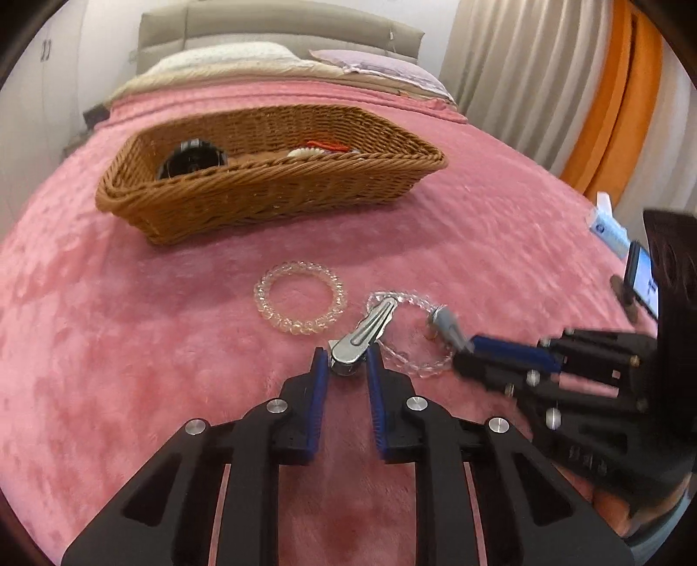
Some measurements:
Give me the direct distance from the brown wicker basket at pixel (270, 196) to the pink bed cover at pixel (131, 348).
Looks like 0.133 meters.
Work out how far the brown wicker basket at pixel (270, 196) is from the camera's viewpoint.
That's 0.172 meters.
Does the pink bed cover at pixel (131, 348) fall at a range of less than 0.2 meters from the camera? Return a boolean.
True
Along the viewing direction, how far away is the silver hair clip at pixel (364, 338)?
About 0.128 meters from the camera.
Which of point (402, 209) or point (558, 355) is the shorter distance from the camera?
Point (558, 355), by the look of it.
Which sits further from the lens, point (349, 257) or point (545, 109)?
Point (545, 109), by depth.
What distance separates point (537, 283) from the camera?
Roughly 0.216 meters.
